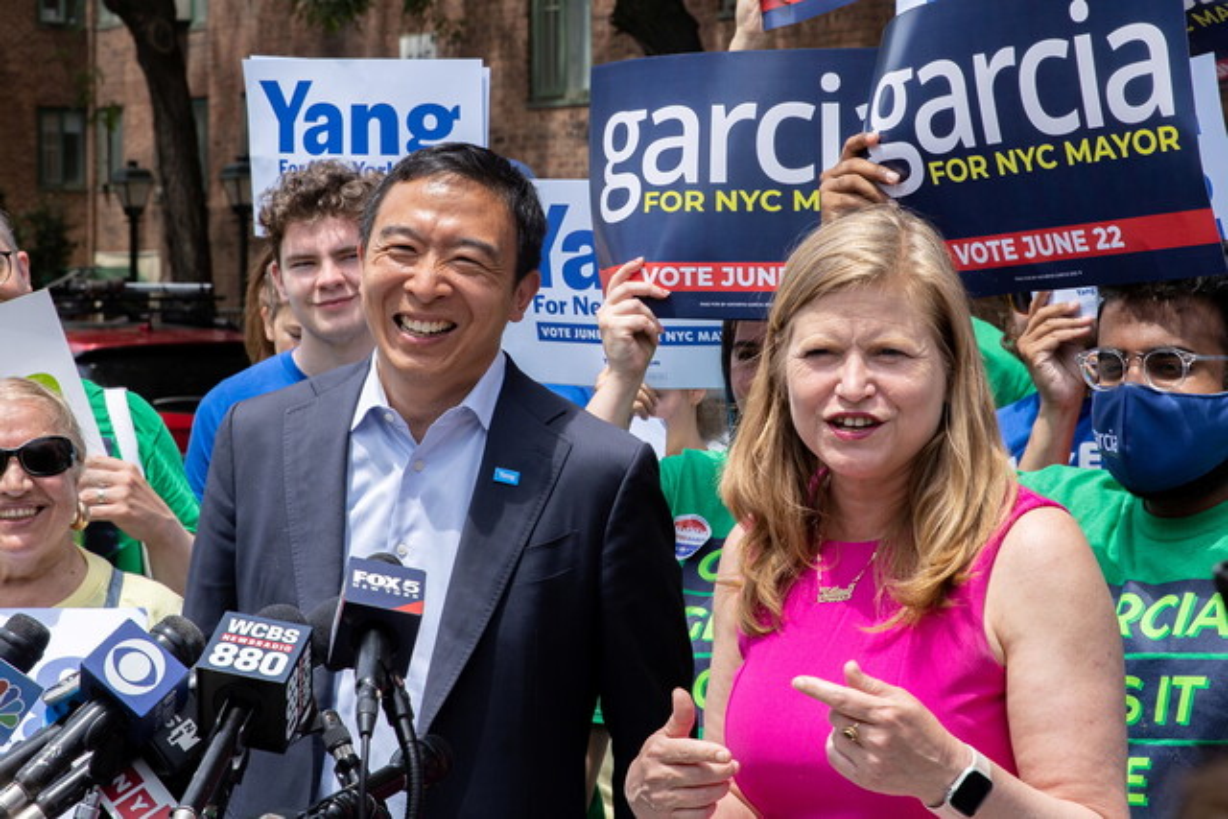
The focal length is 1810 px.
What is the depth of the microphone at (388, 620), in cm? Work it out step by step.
Edges: (387, 554), (357, 678)
Actual size parallel to the image plane ~ 18.3 cm
Apparent size = sqrt((387 - 357)**2 + (678 - 554)**2) = 128 px
Depth = focal length * actual size / apparent size = 1810 * 18.3 / 128 = 258.8 cm
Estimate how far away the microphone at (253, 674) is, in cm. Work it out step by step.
Edges: (255, 615), (255, 750)
Actual size parallel to the image plane ~ 17.7 cm
Apparent size = 750 - 615 = 135 px
Depth = focal length * actual size / apparent size = 1810 * 17.7 / 135 = 237.3 cm
